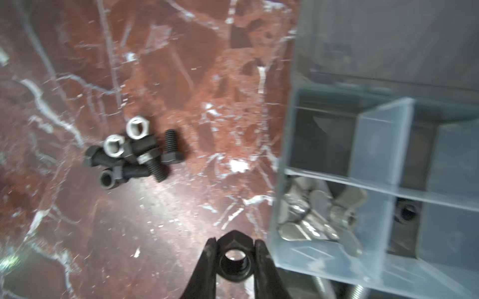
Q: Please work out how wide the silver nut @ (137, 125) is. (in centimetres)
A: roughly 2.7 centimetres
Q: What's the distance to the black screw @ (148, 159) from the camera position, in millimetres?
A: roughly 177 millimetres
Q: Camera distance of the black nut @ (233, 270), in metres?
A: roughly 0.092 metres
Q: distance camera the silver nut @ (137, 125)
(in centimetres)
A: roughly 19.6 centimetres
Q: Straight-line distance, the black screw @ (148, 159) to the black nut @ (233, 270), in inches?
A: roughly 5.2 inches
